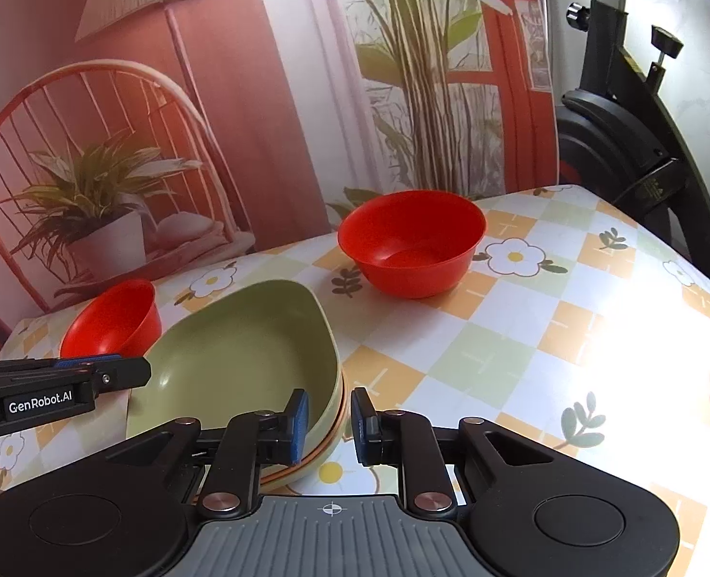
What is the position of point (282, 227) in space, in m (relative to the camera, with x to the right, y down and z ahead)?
(-0.106, -0.092, 0.522)

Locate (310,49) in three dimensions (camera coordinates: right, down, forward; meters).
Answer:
(-0.048, -0.298, 0.372)

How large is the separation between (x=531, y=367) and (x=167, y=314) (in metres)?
0.344

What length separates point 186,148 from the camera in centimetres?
41.1

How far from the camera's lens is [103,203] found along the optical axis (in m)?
0.415

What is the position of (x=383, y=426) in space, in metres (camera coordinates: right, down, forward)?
(0.009, 0.040, 0.099)

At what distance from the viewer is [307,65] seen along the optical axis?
385mm

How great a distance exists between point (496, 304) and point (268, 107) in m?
0.356

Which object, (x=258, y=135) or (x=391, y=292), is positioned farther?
(x=258, y=135)

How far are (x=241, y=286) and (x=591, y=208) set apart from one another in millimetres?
400

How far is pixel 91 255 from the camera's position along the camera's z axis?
457mm

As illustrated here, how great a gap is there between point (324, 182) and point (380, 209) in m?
0.198

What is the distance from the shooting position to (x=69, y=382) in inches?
4.52

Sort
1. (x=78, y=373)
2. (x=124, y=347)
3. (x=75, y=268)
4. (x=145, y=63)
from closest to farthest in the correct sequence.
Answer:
1. (x=78, y=373)
2. (x=124, y=347)
3. (x=145, y=63)
4. (x=75, y=268)

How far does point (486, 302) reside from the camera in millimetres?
270

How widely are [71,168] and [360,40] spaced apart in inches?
16.64

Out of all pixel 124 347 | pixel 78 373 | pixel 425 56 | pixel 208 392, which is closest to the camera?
pixel 78 373

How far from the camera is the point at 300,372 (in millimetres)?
170

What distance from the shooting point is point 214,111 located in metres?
0.391

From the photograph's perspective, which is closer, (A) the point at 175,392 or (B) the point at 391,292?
(A) the point at 175,392

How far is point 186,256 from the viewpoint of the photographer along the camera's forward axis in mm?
505

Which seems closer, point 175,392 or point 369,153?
point 175,392

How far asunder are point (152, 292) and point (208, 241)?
22.8cm
